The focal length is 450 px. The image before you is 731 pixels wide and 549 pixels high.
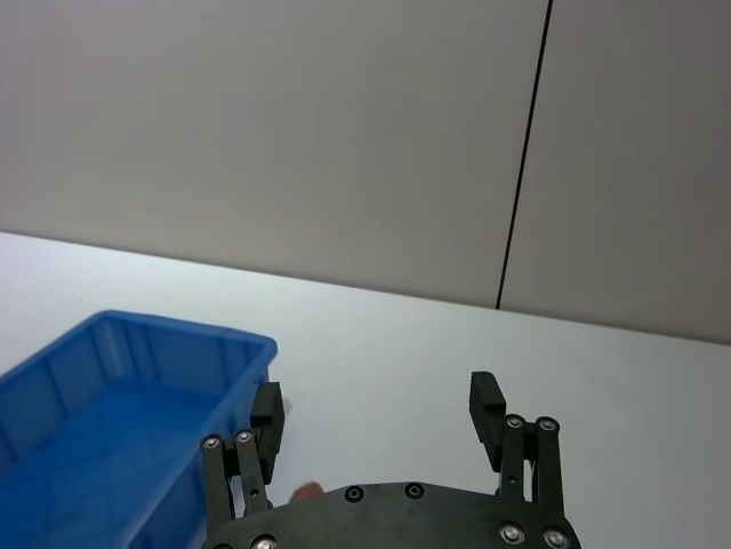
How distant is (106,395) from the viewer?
0.402 m

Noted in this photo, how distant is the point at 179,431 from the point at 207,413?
0.027 metres

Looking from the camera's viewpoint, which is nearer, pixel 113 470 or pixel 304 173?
pixel 113 470

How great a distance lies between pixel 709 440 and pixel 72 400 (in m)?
0.535

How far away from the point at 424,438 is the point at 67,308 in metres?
0.450

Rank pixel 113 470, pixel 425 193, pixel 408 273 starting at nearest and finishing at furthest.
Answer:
pixel 113 470
pixel 425 193
pixel 408 273

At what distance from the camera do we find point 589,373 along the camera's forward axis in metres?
0.449

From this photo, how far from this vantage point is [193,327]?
387mm

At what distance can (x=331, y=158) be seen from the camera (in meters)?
0.538

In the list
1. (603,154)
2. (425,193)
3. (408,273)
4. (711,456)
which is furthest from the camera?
(408,273)

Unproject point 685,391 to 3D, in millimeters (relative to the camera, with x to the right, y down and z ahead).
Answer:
(309, 112, 427)

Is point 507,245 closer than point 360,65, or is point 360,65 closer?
point 360,65

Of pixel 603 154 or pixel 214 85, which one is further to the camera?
pixel 214 85

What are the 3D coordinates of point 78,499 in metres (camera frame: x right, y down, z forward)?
(-0.202, 0.159, 0.315)

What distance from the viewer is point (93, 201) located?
2.172 feet

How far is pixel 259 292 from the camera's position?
22.89 inches

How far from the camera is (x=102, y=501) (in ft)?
1.030

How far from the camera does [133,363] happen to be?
415mm

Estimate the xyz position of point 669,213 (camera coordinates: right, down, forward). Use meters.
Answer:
(0.314, -0.063, 0.457)

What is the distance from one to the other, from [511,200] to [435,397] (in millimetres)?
234

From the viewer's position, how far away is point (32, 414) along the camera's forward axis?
0.341 meters

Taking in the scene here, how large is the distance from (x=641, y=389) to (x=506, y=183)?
0.806ft

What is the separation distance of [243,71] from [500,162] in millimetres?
312
